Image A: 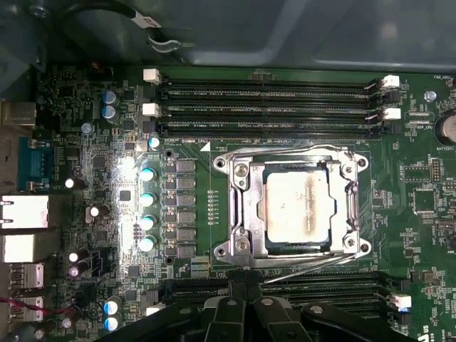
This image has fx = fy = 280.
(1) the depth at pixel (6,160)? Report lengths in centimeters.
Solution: approximately 15.1 centimetres
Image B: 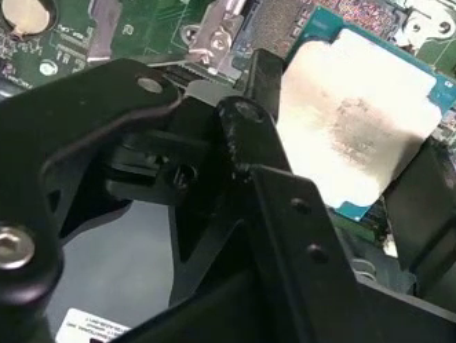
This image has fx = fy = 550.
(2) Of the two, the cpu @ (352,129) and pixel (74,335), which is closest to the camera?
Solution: the cpu @ (352,129)
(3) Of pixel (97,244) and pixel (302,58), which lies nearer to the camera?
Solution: pixel (302,58)
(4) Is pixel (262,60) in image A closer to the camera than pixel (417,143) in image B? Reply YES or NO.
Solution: NO
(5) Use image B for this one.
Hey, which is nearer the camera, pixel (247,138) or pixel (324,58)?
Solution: pixel (247,138)
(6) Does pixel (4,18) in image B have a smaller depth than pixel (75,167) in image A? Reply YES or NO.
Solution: NO
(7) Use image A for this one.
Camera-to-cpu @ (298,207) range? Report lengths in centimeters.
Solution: approximately 17.7 centimetres
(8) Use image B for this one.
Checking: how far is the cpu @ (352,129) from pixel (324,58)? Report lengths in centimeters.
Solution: approximately 2.1 centimetres
